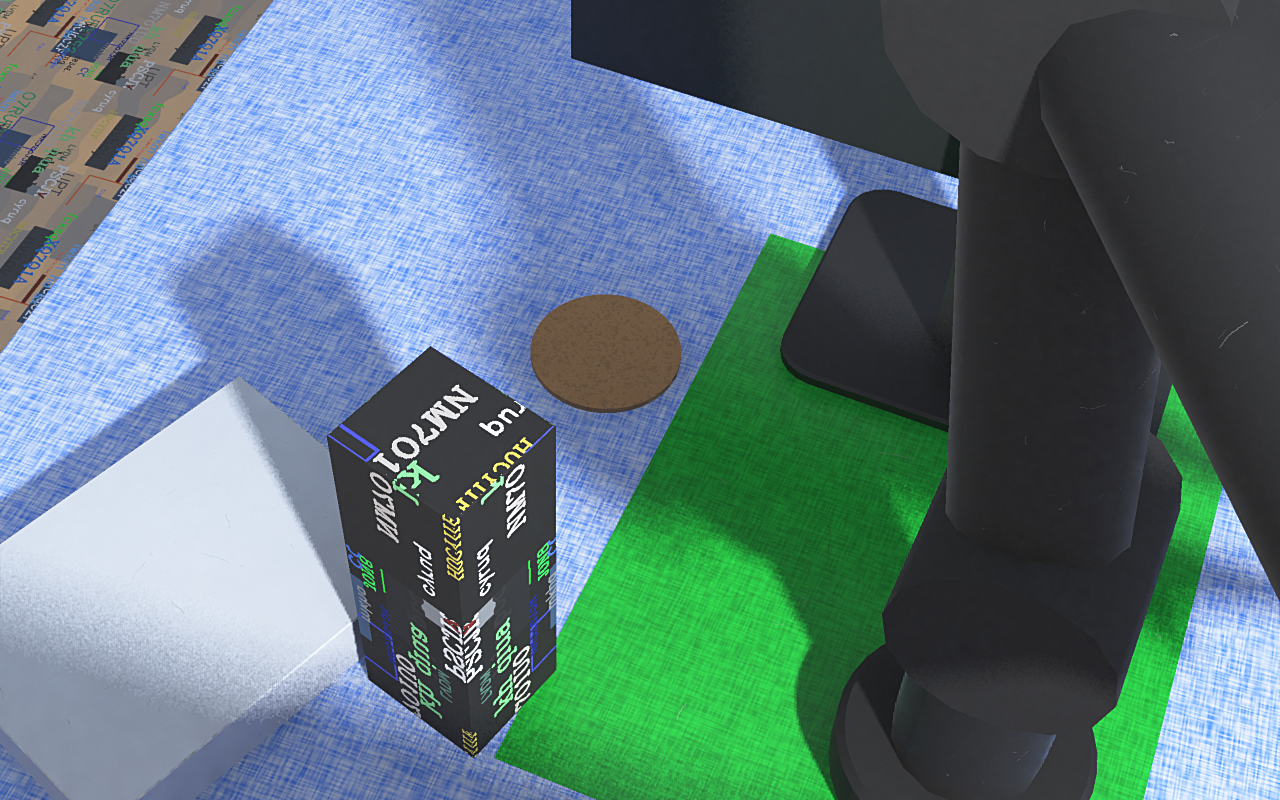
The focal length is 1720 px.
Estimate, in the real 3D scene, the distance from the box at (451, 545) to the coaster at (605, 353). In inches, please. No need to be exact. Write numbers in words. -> Thirteen inches.
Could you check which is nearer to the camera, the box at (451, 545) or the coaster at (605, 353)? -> The box.
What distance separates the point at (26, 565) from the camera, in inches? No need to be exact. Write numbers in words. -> Thirty-four inches.
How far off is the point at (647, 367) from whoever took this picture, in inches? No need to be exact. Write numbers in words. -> Thirty-nine inches.
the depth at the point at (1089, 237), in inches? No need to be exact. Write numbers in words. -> Twenty-one inches.
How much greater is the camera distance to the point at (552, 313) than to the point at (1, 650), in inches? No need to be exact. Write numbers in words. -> Eight inches.
